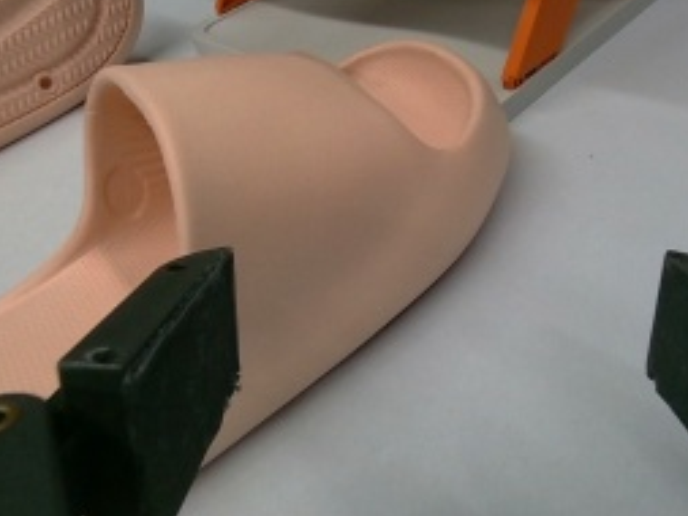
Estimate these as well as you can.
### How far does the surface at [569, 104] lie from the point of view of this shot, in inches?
I'd say 10.0 in.

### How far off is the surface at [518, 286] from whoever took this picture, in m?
The depth is 0.187 m.

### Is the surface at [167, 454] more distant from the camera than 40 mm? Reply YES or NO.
YES.

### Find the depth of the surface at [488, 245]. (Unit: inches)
Its depth is about 8.0 in.

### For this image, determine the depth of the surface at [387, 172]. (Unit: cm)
It's about 17.2 cm away.

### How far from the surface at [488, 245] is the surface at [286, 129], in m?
About 0.083 m apart.

